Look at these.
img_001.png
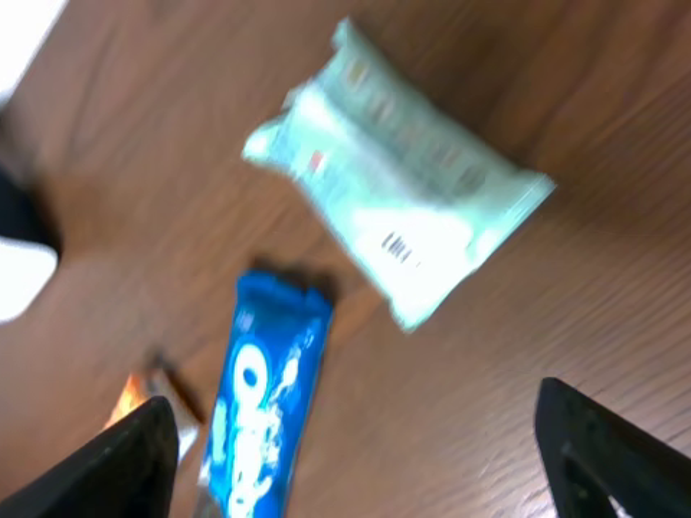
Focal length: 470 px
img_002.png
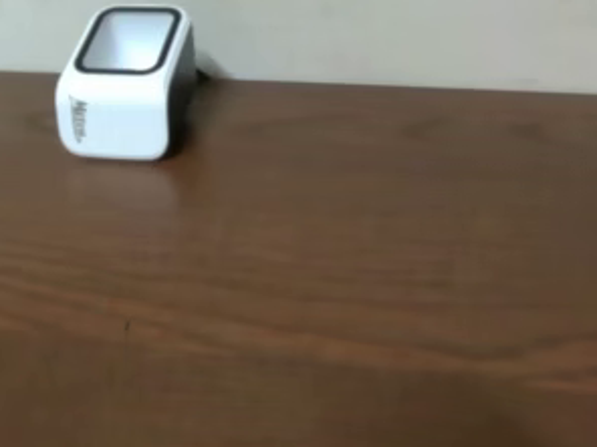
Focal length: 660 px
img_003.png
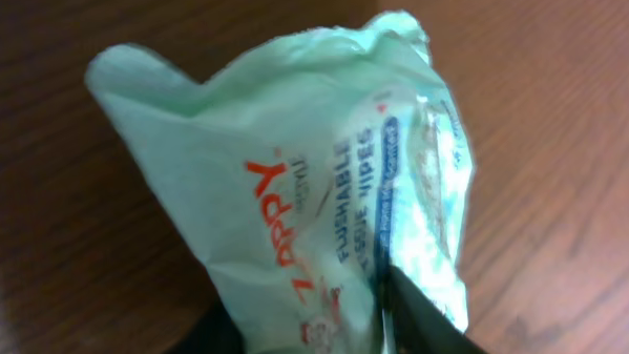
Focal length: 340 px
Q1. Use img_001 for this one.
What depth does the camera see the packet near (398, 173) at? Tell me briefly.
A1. About 8.3 inches.

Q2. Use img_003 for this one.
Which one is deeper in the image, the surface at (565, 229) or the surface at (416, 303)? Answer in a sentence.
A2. The surface at (565, 229) is the farther one.

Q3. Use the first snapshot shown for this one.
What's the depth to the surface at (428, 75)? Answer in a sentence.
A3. I'd say 8.8 inches.

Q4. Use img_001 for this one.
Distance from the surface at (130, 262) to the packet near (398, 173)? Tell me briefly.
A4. Roughly 8.3 inches in a straight line.

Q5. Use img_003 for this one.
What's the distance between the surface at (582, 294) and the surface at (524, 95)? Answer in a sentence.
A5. The distance is about 4.6 inches.

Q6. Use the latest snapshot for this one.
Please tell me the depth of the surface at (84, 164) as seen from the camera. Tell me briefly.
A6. Looks like 3.1 inches.

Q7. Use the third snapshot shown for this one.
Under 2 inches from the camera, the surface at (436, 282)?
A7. No.

